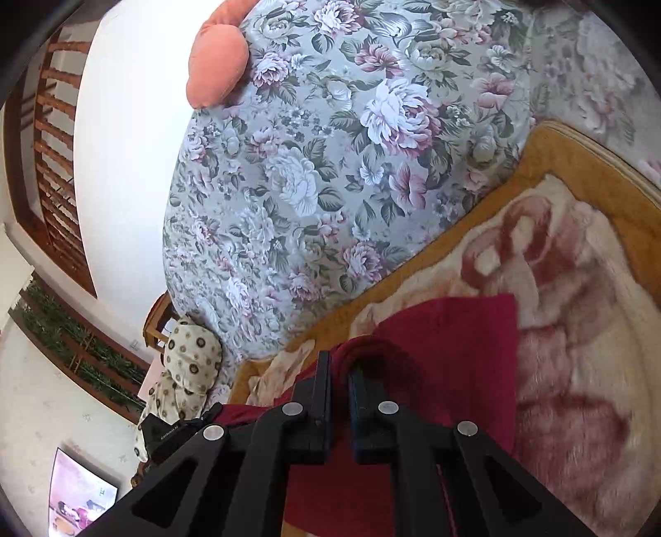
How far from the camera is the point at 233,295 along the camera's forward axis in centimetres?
69.7

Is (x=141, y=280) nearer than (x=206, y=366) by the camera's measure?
No

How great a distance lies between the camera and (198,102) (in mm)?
323

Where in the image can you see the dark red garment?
(455, 343)

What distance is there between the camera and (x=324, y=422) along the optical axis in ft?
0.255

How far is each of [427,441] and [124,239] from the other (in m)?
1.569

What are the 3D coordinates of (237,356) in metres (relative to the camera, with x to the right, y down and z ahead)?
(-0.334, 0.228, 0.835)

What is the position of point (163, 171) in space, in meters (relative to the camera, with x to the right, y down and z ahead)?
(-0.667, -0.474, 0.759)

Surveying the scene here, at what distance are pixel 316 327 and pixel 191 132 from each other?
1.761 ft

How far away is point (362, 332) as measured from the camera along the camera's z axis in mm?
397

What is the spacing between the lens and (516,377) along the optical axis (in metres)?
0.145

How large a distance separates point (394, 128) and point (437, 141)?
0.216 feet

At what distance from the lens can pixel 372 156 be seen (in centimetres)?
34.1

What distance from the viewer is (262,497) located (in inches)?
1.76

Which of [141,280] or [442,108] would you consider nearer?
[442,108]

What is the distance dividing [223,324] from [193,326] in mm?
115

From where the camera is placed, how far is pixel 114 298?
4.763 feet

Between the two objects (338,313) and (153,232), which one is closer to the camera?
(338,313)
